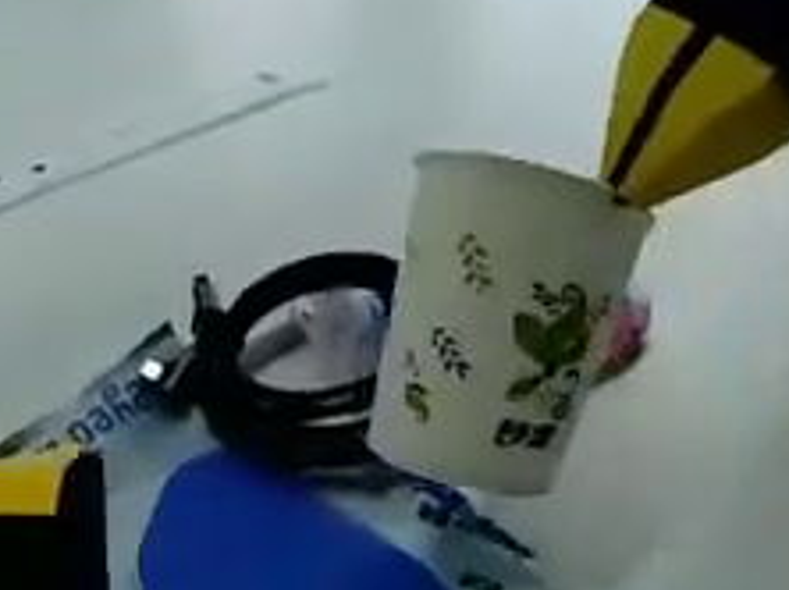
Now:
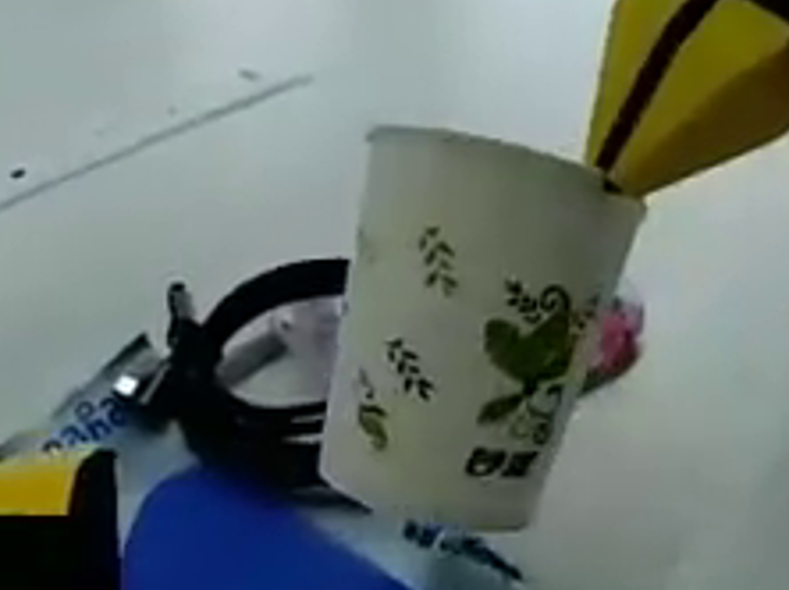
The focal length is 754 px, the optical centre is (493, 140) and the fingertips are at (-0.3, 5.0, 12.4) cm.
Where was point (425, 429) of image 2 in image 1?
[461, 405]
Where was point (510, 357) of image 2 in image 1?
[534, 344]
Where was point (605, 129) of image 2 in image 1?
[617, 151]
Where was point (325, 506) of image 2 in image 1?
[344, 488]
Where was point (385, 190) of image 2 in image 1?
[430, 204]
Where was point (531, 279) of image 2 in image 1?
[552, 278]
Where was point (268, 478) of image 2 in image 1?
[288, 461]
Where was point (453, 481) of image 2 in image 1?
[483, 450]
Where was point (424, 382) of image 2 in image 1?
[463, 363]
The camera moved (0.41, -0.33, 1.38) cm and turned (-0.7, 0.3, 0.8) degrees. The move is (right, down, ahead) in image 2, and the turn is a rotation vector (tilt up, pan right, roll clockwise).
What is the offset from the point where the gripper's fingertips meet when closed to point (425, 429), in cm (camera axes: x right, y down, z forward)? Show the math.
Match in image 1: (461, 405)
Lens distortion: too large to triangulate
Estimated depth ≈ 14.7 cm
Right of the camera ≈ -1.4 cm
Down from the camera ≈ 6.0 cm
From the fingertips = (right, down, depth) - fingertips = (-1.4, 6.0, 14.7) - (-0.3, 5.0, 12.4) = (-1.1, 1.0, 2.3) cm
Between the fingers? no
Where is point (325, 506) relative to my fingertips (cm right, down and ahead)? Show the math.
Match in image 1: (344, 488)
Lens distortion: too large to triangulate
Estimated depth ≈ 22.7 cm
Right of the camera ≈ -5.6 cm
Down from the camera ≈ 12.3 cm
From the fingertips = (right, down, depth) - fingertips = (-5.6, 12.3, 22.7) - (-0.3, 5.0, 12.4) = (-5.3, 7.3, 10.3) cm
Between the fingers? no
